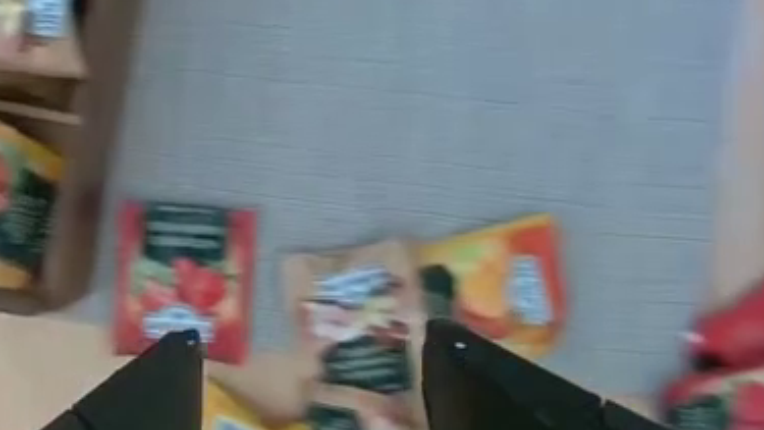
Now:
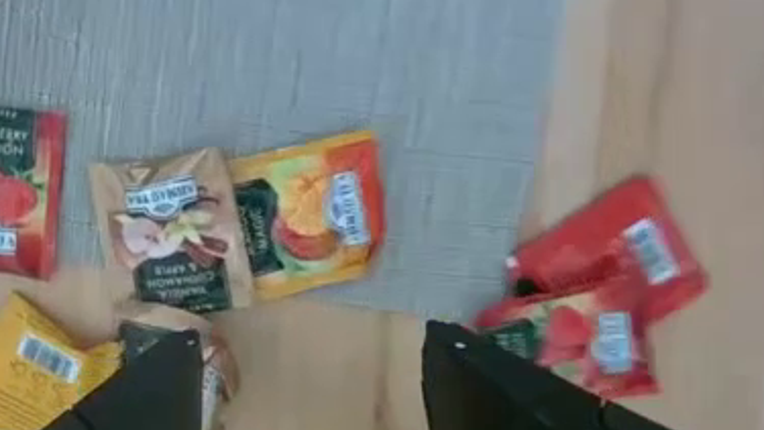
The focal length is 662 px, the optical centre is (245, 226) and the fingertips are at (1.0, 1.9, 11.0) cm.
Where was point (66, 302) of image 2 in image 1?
[256, 385]
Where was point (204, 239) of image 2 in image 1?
[388, 322]
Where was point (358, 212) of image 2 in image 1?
[537, 292]
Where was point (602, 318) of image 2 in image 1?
out of view
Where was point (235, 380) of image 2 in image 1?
out of view
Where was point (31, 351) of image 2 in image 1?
out of view
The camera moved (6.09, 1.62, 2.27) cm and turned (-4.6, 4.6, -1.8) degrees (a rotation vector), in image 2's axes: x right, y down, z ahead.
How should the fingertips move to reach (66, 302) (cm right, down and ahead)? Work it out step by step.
Match in image 1: (256, 385)
Lens distortion: small
Without the rotation = (256, 385) rotated by (4.6, -4.6, 1.8) degrees = (199, 329)
Disparity in x = 199 - 66 = 133 px
Pixels from centre = 199 - 245 = -46 px
Depth = (focal length × move right - pixels from centre × move ahead) / disparity = (662 × 6.09 - (-46) × 2.27) / 133 = (4031.58 - (-104.42)) / 133 = 4136 / 133 = 31.1 cm
Right of the camera = (x - centre x) × depth / focal length = (66 - 245) × 31.1 / 662 = -8.4 cm
Down from the camera = (y - centre y) × depth / focal length = (302 - 226) × 31.1 / 662 = 3.6 cm
From the fingertips = (right, down, depth) - fingertips = (-8.4, 3.6, 31.1) - (1.0, 1.9, 11.0) = (-9.4, 1.7, 20.1) cm
Would the fingertips close on that exact spot? no
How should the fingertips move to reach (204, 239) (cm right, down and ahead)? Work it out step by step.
Match in image 1: (388, 322)
Lens distortion: small
Without the rotation = (388, 322) rotated by (4.6, -4.6, 1.8) degrees = (330, 271)
Disparity in x = 330 - 204 = 126 px
Pixels from centre = 330 - 245 = 85 px
Depth = (focal length × move right - pixels from centre × move ahead) / disparity = (662 × 6.09 - 85 × 2.27) / 126 = (4031.58 - 192.95) / 126 = 3838.63 / 126 = 30.5 cm
Right of the camera = (x - centre x) × depth / focal length = (204 - 245) × 30.5 / 662 = -1.9 cm
Down from the camera = (y - centre y) × depth / focal length = (239 - 226) × 30.5 / 662 = 0.6 cm
From the fingertips = (right, down, depth) - fingertips = (-1.9, 0.6, 30.5) - (1.0, 1.9, 11.0) = (-2.9, -1.3, 19.5) cm
Would the fingertips close on that exact spot? no
